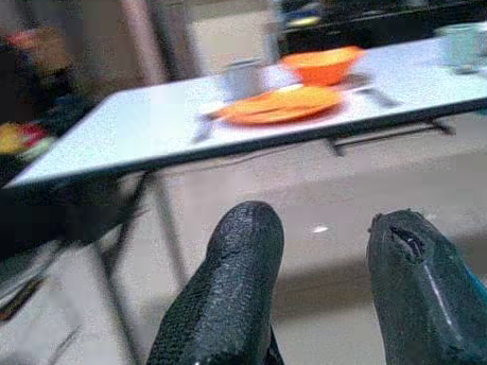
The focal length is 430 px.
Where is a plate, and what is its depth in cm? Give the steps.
Location: (294, 103)
Edge pixels: (226, 120), (339, 92)
Size in the image = sqrt((339 - 226)^2 + (120 - 92)^2) = 116 px
Actual size: about 20.9 cm
Distance = focal length * actual size / size in the image = 430 * 20.9 / 116 = 77.5 cm
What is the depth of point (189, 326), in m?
0.06
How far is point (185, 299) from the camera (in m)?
0.07
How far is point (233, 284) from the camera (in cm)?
6.8
